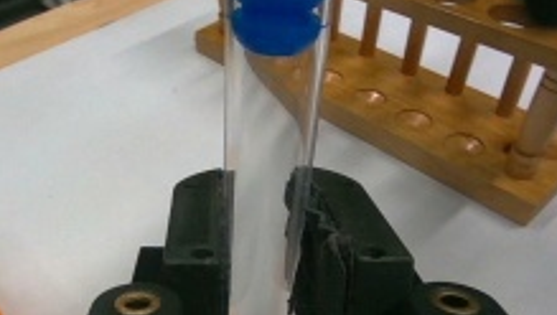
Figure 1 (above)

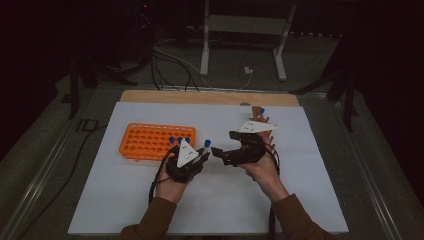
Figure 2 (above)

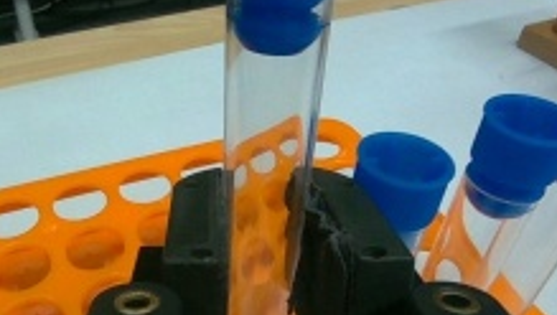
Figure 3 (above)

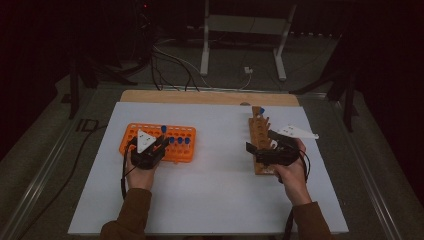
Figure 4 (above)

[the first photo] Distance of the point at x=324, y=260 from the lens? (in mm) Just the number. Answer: 82
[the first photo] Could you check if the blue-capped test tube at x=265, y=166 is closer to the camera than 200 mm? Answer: Yep.
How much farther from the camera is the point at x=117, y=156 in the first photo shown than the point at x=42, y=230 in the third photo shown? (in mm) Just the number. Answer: 139
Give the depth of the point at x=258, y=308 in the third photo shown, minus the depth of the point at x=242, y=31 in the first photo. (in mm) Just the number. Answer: 22
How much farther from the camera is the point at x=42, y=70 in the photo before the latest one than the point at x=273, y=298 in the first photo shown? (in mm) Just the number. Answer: 287
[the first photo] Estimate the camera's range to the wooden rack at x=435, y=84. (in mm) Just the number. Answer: 340
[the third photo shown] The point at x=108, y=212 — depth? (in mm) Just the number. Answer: 174
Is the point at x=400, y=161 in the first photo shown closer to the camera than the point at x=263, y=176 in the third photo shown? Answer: Nope.
